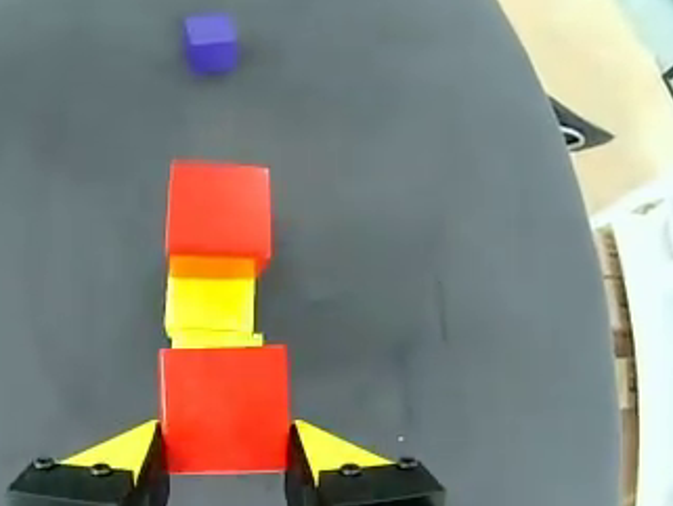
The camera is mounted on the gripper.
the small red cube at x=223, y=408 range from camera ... 10.1 cm
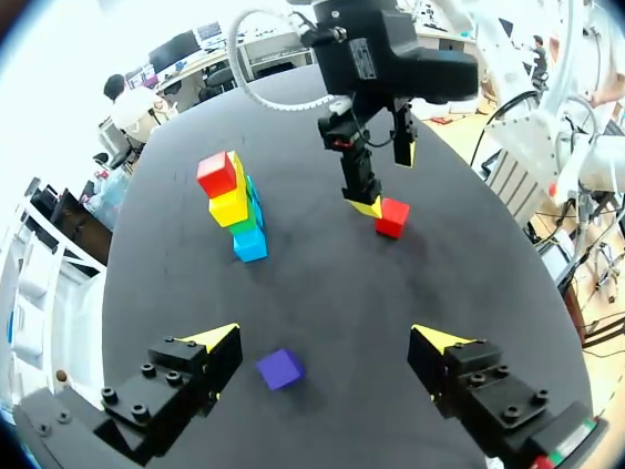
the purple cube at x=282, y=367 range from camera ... 17.8 cm
